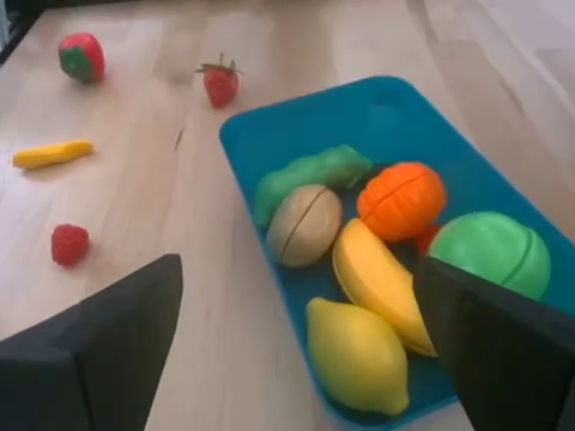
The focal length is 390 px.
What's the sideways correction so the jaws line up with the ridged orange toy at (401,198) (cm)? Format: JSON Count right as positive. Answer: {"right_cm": 7}
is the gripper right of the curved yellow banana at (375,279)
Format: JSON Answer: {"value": false}
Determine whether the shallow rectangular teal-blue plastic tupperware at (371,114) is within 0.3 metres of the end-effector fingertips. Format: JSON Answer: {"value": true}
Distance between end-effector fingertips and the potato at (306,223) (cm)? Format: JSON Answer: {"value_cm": 12}
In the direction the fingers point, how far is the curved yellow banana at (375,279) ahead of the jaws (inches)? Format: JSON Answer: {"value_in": 3}
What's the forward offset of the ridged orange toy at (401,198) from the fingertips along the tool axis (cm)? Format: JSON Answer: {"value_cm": 12}
